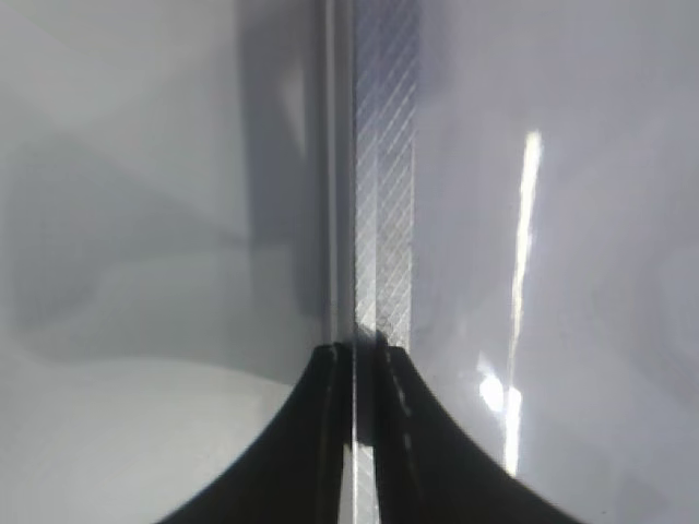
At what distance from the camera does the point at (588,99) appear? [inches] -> The distance from the camera to the point at (588,99) is 5.3 inches.
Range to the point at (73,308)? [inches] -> Measured from the camera, the point at (73,308) is 3.6 inches away.
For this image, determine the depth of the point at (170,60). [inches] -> The point at (170,60) appears at a camera distance of 3.5 inches.
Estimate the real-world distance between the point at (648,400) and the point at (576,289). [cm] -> The segment joining the point at (648,400) and the point at (576,289) has a length of 5.8 centimetres.
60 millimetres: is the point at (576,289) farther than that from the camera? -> Yes
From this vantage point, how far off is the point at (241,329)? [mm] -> From the viewpoint of this photo, the point at (241,329) is 106 millimetres away.
